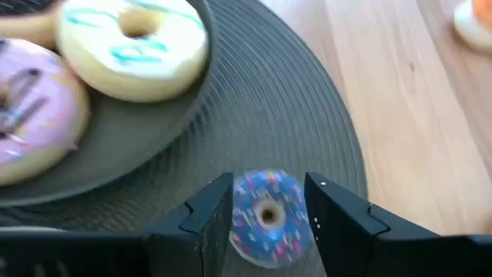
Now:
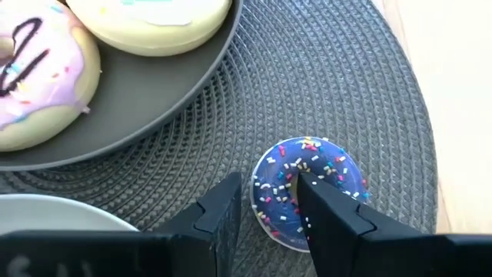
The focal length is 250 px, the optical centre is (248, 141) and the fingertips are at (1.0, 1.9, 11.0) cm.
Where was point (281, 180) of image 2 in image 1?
[250, 208]
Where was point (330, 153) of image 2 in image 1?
[288, 185]
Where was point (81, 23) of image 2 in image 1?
[73, 73]
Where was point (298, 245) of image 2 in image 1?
[266, 261]
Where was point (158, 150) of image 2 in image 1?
[141, 183]
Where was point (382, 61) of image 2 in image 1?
[326, 107]
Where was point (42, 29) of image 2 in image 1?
[39, 79]
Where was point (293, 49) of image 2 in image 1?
[257, 97]
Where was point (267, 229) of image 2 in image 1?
[238, 249]
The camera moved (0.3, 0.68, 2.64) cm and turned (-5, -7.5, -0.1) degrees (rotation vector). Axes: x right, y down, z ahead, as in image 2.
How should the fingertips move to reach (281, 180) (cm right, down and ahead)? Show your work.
Match in image 1: (250, 208)
Lens distortion: small
With the camera's turn undone = (250, 208) rotated by (5, 7.5, 0.1) degrees = (283, 186)
Shift in y = 186 - 180 = 6 px, too small to triangulate
Depth by eye: about 10.6 cm
Right of the camera = (x - centre x) * depth / focal length = (281 - 248) * 10.6 / 250 = 1.4 cm
Down from the camera = (y - centre y) * depth / focal length = (180 - 141) * 10.6 / 250 = 1.7 cm
Offset = (right, down, depth) - fingertips = (1.4, 1.7, 10.6) - (1.0, 1.9, 11.0) = (0.4, -0.2, -0.4) cm
Between the fingers? yes
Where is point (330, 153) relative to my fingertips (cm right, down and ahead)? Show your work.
Match in image 1: (288, 185)
Lens distortion: small
With the camera's turn undone = (288, 185) rotated by (5, 7.5, 0.1) degrees = (322, 164)
Shift in y = 164 - 153 = 11 px
Pixels from centre = 164 - 141 = 23 px
Depth = (focal length * move down - pixels from centre * move ahead) / shift = (250 * 0.68 - 23 * 2.64) / 11 = (170 - 60.72) / 11 = 109.28 / 11 = 9.9 cm
Right of the camera = (x - centre x) * depth / focal length = (330 - 248) * 9.9 / 250 = 3.2 cm
Down from the camera = (y - centre y) * depth / focal length = (153 - 141) * 9.9 / 250 = 0.5 cm
Offset = (right, down, depth) - fingertips = (3.2, 0.5, 9.9) - (1.0, 1.9, 11.0) = (2.2, -1.4, -1.1) cm
Between the fingers? maybe
